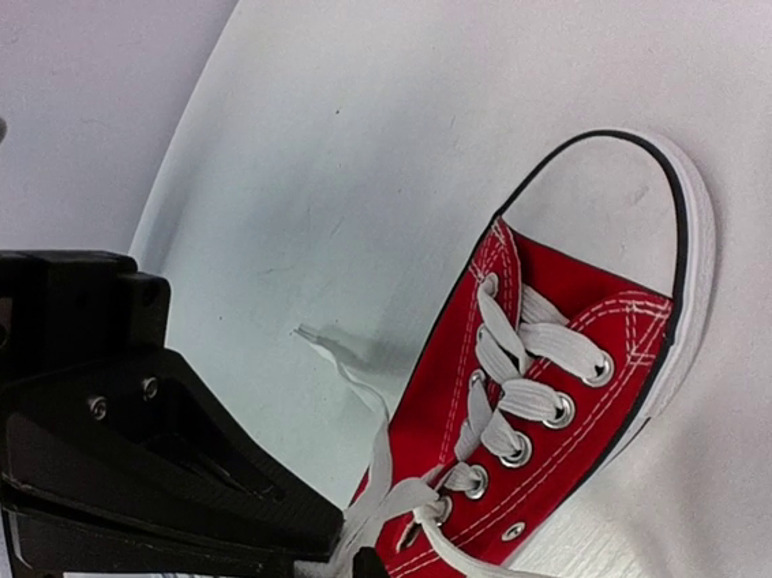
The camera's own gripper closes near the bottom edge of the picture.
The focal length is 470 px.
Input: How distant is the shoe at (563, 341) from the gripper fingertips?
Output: 8.1 centimetres
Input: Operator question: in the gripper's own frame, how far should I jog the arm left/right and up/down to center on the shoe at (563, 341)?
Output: right: 6.2 centimetres / up: 3.3 centimetres
